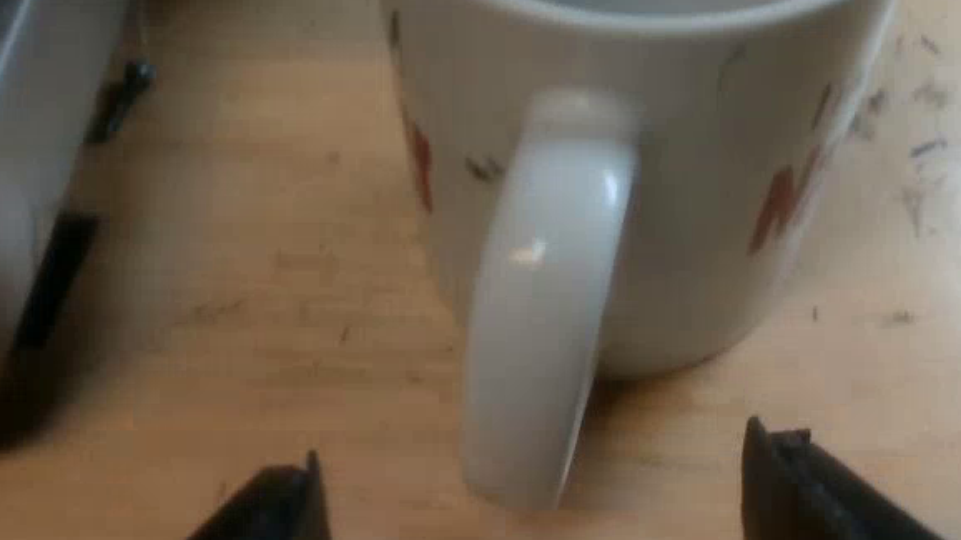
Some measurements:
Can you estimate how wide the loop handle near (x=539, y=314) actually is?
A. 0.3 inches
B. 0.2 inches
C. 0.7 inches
C. 0.7 inches

